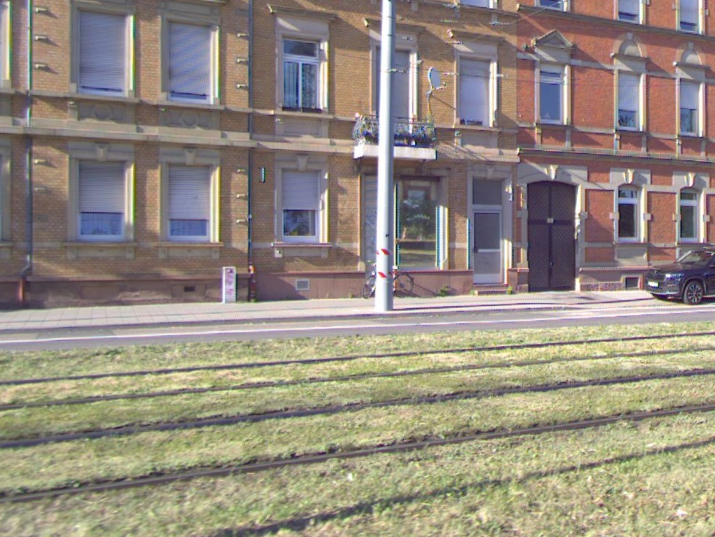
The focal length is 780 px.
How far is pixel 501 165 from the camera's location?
82.3 ft

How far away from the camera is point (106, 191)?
71.9 feet

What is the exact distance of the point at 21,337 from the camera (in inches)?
565

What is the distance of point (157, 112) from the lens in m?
22.0

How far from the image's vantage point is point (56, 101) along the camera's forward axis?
21.3 m

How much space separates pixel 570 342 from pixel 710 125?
2120 centimetres

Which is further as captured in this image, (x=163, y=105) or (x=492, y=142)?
(x=492, y=142)

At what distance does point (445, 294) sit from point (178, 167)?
7926 mm

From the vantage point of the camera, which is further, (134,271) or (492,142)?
(492,142)

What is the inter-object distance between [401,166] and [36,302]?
10.1m

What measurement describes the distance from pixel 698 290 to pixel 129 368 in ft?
64.3

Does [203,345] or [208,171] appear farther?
[208,171]

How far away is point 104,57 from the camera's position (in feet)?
71.3

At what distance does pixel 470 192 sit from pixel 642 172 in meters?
6.76

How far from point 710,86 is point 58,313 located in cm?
2277

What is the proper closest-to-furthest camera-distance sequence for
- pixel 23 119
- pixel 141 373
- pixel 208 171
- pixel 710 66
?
pixel 141 373 < pixel 23 119 < pixel 208 171 < pixel 710 66

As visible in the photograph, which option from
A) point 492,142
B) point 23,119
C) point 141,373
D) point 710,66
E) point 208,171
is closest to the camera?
point 141,373

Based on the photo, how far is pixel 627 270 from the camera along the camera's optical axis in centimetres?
2667

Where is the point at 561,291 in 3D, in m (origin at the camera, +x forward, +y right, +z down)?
(24.13, 6.42, 0.73)

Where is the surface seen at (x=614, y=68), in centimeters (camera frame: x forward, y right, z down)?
(2645, 901, -682)

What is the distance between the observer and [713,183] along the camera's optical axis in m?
27.7

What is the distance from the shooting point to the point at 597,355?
8952mm

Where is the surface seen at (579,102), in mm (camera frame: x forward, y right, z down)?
(25877, 7526, -5460)
